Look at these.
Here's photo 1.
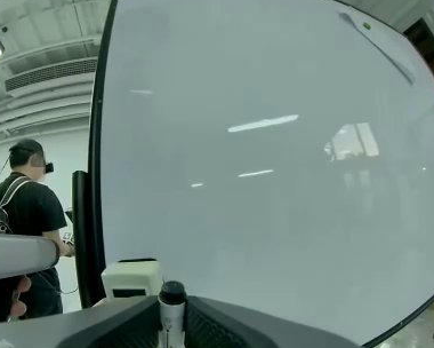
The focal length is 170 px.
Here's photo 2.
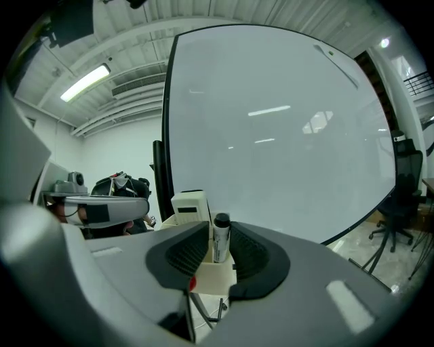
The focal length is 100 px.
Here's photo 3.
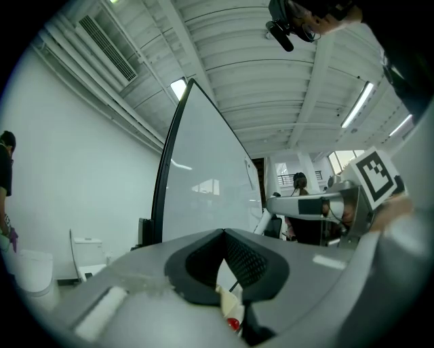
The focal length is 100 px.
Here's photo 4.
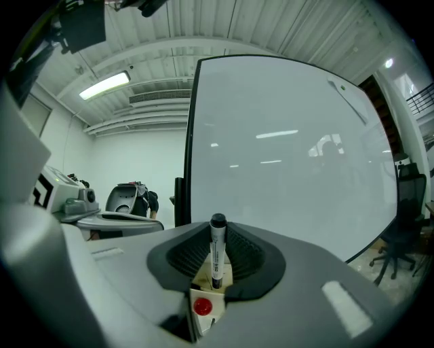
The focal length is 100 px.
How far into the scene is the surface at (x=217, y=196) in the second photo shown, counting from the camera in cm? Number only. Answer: 21.4
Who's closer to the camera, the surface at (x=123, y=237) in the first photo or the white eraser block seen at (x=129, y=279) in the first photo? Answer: white eraser block seen at (x=129, y=279) in the first photo
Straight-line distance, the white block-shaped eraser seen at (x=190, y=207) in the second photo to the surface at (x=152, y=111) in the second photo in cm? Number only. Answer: 267.5
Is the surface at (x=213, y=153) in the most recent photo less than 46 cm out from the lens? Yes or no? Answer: Yes.
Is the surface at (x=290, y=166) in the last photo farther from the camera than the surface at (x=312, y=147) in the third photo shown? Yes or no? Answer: No.
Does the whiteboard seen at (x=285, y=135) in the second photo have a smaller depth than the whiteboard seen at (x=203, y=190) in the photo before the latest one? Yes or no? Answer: Yes.
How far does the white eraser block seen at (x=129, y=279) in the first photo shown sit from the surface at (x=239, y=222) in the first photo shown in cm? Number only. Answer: 14.0
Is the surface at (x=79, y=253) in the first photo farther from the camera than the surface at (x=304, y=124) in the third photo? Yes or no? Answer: No.
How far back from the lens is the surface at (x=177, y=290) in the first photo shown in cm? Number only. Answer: 8.5
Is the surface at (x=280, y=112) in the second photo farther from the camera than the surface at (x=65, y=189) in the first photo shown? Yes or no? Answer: No.
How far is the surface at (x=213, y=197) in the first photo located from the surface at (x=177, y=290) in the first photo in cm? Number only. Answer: 13.2
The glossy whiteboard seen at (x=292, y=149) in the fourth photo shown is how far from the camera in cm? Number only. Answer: 23.2
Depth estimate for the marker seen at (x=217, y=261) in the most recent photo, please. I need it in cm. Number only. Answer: 10.6
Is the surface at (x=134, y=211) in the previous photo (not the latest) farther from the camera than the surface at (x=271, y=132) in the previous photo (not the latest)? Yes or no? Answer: No.
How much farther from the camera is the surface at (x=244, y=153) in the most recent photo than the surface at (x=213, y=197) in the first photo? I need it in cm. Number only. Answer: 3.5
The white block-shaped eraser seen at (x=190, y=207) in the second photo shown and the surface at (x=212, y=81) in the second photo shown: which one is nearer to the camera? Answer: white block-shaped eraser seen at (x=190, y=207) in the second photo shown
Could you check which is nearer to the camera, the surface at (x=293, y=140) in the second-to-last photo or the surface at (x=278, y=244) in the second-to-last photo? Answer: surface at (x=278, y=244) in the second-to-last photo
